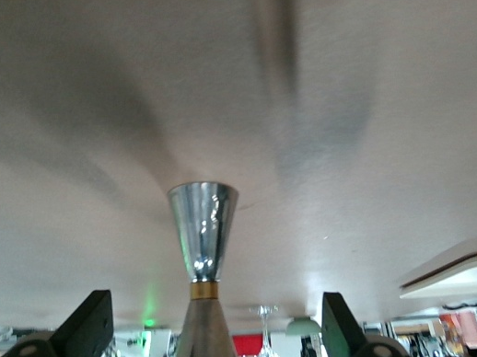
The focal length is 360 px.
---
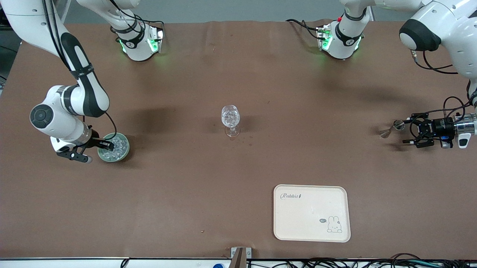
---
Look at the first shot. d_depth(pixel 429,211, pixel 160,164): 8.3 centimeters
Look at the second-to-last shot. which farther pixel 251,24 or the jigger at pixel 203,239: the jigger at pixel 203,239
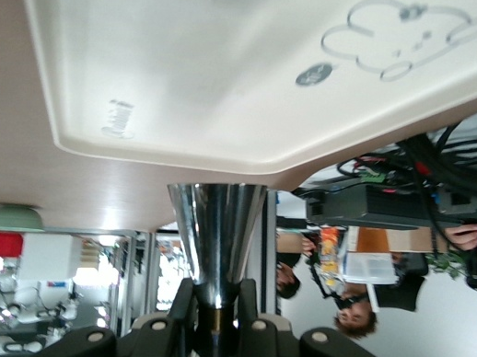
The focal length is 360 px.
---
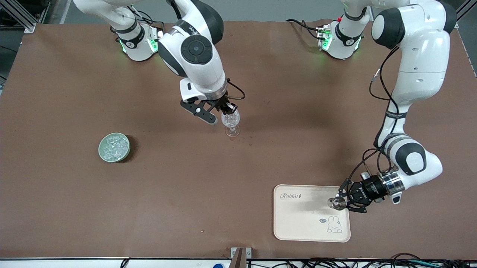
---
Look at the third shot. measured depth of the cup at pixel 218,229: 13.5 centimeters
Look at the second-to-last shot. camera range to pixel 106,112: 26.0 centimeters
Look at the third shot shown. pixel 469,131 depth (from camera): 29.7 centimeters
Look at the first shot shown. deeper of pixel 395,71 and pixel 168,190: pixel 168,190
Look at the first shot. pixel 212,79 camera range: 11.5 centimeters
